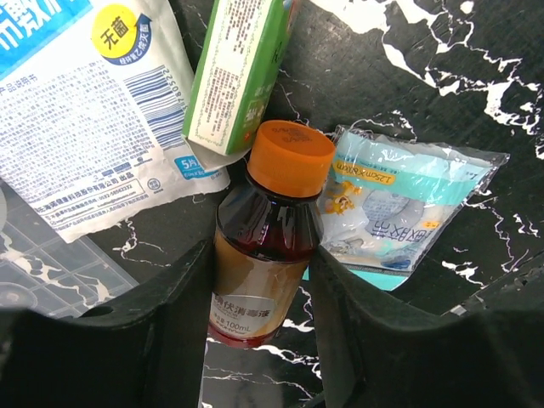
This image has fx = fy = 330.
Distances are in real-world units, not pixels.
Please give distance of the spot at pixel (472, 170) from the spot at pixel (391, 191).
=> About 3.5 centimeters.
Please give distance of the spot at pixel (44, 244) from the spot at pixel (80, 157).
=> About 7.4 centimeters.
Please give distance of the spot at pixel (186, 354) from the spot at pixel (242, 22).
=> About 9.1 centimeters.
Please tell me the depth of the spot at pixel (391, 191) as seen from the camera.
=> About 14.3 centimeters.
Depth to the spot at pixel (337, 161), please.
=> About 13.5 centimeters.
Order the spot at pixel (242, 22) and the spot at pixel (44, 244) by distance to the camera: which is closest?
=> The spot at pixel (242, 22).
What's the camera's distance to the spot at pixel (80, 157)?
=> About 12.3 centimeters.
Find the distance between the spot at pixel (472, 170) and the camera.
=> About 14.0 centimeters.
